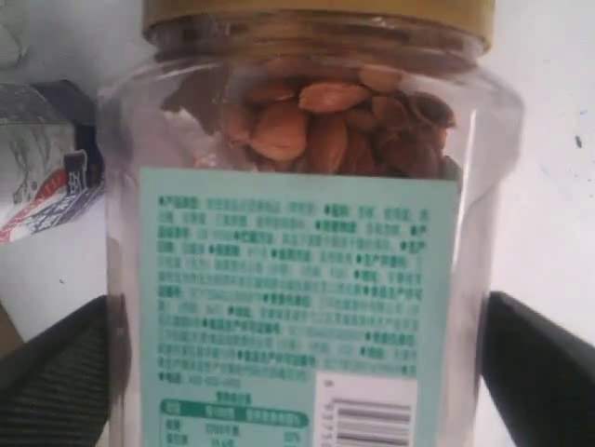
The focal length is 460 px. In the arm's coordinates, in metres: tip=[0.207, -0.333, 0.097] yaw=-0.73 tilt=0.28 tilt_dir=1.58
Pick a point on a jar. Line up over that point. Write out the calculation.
Jar: pixel (310, 154)
Going straight down, the gripper lands at: (302, 325)
Offset right in the picture ≈ 0.006 m
Offset up in the picture ≈ 0.046 m
Picture right, in the arm's axes = (cos(yaw), sin(yaw)) = (cos(-0.73), sin(-0.73)) = (0.745, -0.667)
Picture up, in the arm's axes = (-sin(yaw), cos(yaw)) = (0.667, 0.745)
Move = offset right × picture right + offset up × picture up = 0.006 × (0.745, -0.667) + 0.046 × (0.667, 0.745) = (0.035, 0.030) m
New position = tip + move = (0.207, -0.333) + (0.035, 0.030) = (0.242, -0.303) m
Length of the move = √(0.035² + 0.030²) = 0.046 m
Already lined up (within 0.02 m)? 0.046 ≥ 0.02, so no
